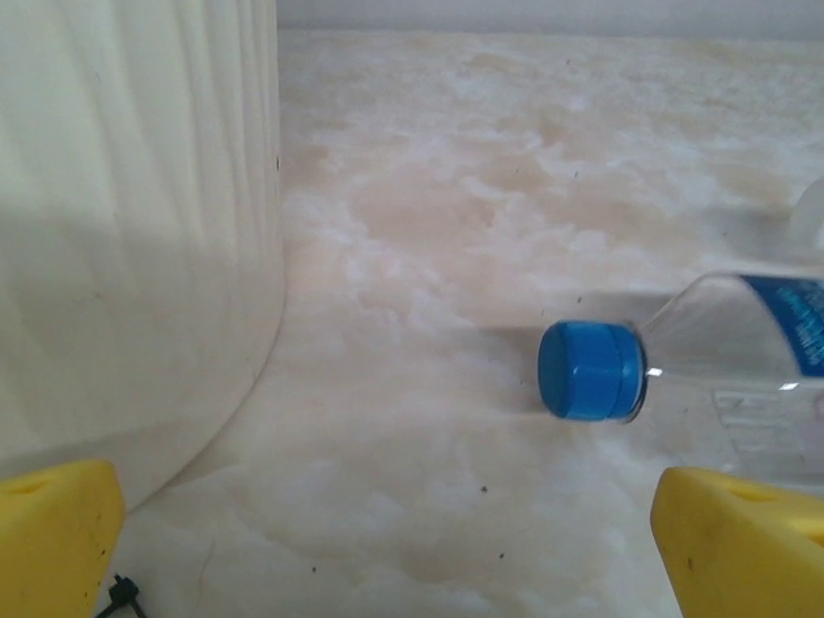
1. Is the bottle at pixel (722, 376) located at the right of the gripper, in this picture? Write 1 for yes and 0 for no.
1
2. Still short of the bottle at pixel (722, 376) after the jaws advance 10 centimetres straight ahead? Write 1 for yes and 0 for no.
0
